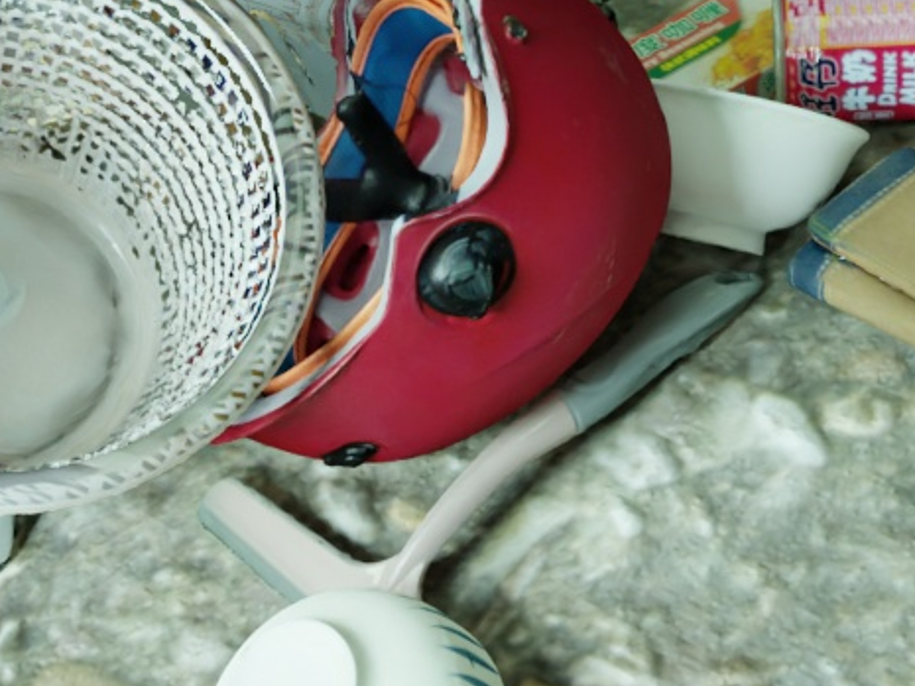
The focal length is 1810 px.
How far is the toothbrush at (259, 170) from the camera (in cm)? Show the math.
Opposite edges: (258, 83), (274, 291)
Real size parallel to the image plane ≈ 11.3 cm
Apparent size = √((274 - 258)² + (291 - 83)²) = 209 px
Distance = focal length × real size / apparent size = 1810 × 11.3 / 209 = 97.9 cm
